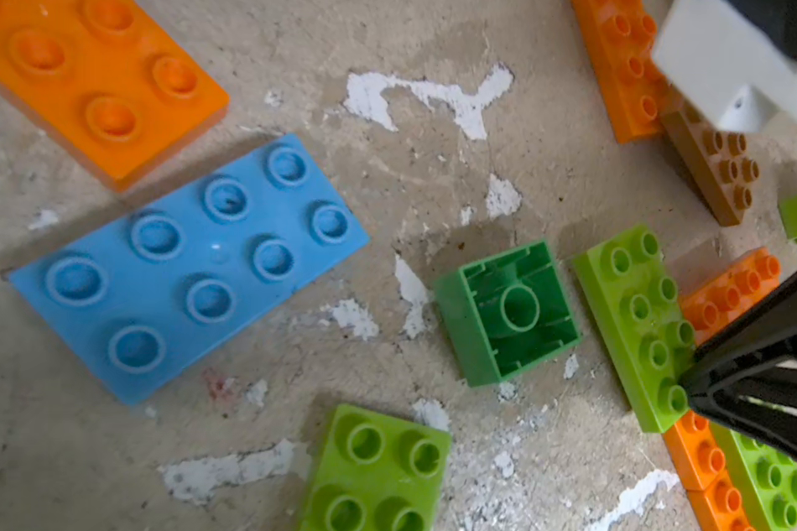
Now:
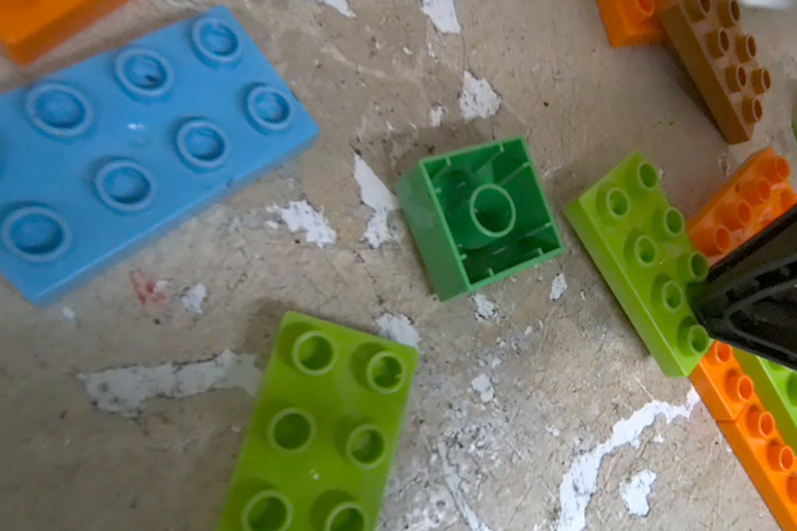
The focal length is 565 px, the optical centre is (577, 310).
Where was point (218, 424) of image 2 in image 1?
[275, 508]
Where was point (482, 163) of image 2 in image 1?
[509, 262]
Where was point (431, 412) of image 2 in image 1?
[459, 489]
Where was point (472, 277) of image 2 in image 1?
[503, 369]
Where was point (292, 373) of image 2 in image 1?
[345, 463]
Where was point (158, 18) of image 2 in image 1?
[233, 144]
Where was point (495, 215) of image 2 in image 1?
[521, 310]
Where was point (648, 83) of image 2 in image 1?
[649, 175]
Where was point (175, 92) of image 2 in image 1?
[252, 215]
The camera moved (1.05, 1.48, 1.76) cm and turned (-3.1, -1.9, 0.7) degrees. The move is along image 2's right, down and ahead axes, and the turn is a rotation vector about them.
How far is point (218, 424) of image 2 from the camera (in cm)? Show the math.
Match in image 1: (275, 508)
Lens distortion: small, but non-square pixels can throw off triangulation
Depth by eye ≈ 12.3 cm
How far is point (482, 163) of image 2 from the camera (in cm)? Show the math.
Match in image 1: (509, 262)
Lens distortion: small, but non-square pixels can throw off triangulation
Depth by eye ≈ 14.7 cm
